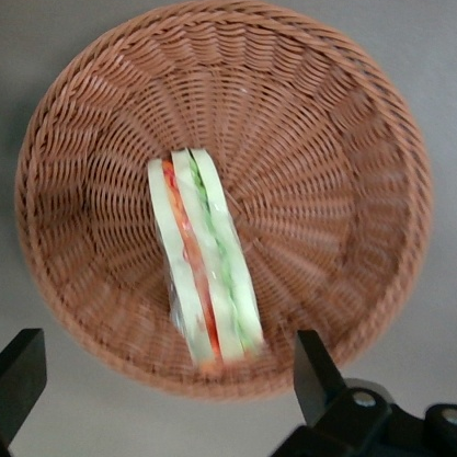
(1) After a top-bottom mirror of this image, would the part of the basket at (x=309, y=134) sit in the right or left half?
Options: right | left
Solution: right
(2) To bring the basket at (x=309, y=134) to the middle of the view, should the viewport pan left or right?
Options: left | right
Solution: right
